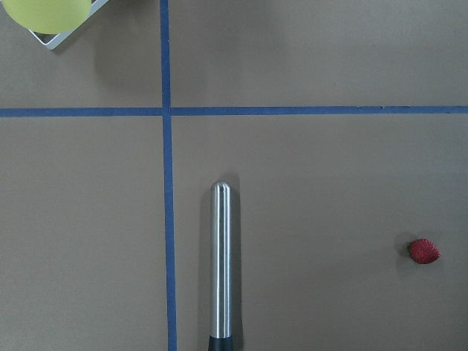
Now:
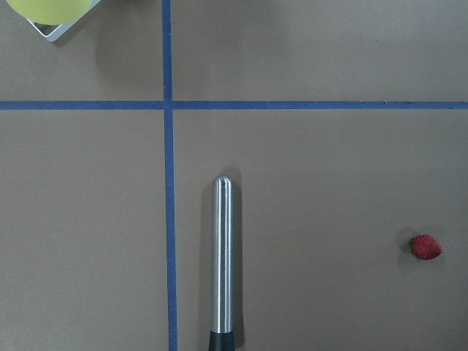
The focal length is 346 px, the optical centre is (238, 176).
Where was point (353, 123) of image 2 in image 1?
[350, 128]
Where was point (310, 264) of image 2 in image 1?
[308, 269]
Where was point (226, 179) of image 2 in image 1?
[224, 184]
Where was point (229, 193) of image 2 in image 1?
[227, 198]
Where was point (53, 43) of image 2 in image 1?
[52, 51]
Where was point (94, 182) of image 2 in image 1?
[94, 188]
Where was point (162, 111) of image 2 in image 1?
[161, 118]
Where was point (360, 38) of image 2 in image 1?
[357, 43]
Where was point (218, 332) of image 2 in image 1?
[217, 337]
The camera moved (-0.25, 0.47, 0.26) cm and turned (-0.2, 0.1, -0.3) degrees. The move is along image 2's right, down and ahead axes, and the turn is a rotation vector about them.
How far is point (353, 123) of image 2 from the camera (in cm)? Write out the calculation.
In image 1: (350, 128)
Lens distortion: small
Without the rotation = (350, 128) rotated by (0.2, -0.1, 0.3) degrees = (350, 127)
Shift in y = 127 - 123 = 4 px, too small to triangulate
Estimated depth ≈ 42.4 cm
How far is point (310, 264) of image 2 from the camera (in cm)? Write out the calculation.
In image 1: (308, 269)
Lens distortion: small
Without the rotation = (308, 269) rotated by (0.2, -0.1, 0.3) degrees = (307, 268)
Shift in y = 268 - 264 = 4 px, too small to triangulate
Estimated depth ≈ 41.4 cm
